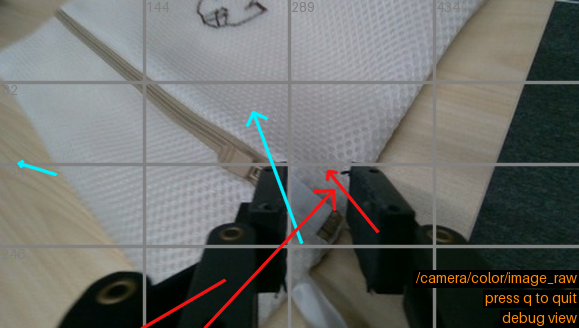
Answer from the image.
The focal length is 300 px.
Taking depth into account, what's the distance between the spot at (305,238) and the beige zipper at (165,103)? 4.9 inches.
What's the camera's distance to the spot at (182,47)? 7.7 inches.
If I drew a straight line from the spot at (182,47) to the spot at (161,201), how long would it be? 4.5 inches.
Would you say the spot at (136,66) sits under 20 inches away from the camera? Yes.
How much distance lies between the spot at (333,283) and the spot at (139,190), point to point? 4.0 inches.
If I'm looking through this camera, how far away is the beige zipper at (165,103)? 6.8 inches.
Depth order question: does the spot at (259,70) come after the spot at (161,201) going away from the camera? Yes.
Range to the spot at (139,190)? 5.7 inches.
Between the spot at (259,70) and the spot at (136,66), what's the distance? 3.6 inches.
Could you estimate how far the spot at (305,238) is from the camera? 3.9 inches.
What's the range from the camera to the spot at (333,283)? 4.4 inches.
